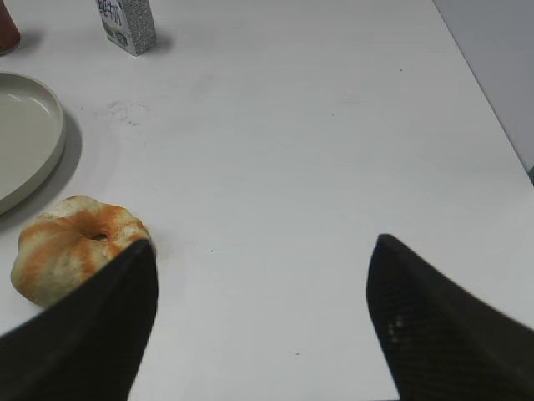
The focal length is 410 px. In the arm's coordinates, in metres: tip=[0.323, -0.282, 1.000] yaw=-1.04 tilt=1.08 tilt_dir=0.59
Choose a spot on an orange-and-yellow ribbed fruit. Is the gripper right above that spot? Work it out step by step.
Orange-and-yellow ribbed fruit: pixel (75, 247)
Going straight down, the gripper lands: below the image
Error right in the image ≈ -0.170 m
Error up in the image ≈ 0.111 m
Image right, in the arm's axes = (cos(yaw), sin(yaw)) = (cos(-1.04), sin(-1.04)) = (0.506, -0.862)
Image up, in the arm's axes = (-sin(yaw), cos(yaw)) = (0.862, 0.506)
Move = error right · image right + error up · image up = -0.170 · (0.506, -0.862) + 0.111 · (0.862, 0.506) = (0.010, 0.203) m
Goal = tip + move = (0.323, -0.282) + (0.010, 0.203) = (0.333, -0.079) m
Length of the move = √(0.010² + 0.203²) = 0.203 m
Lined up (within 0.02 m)? 0.203 ≥ 0.02, so no
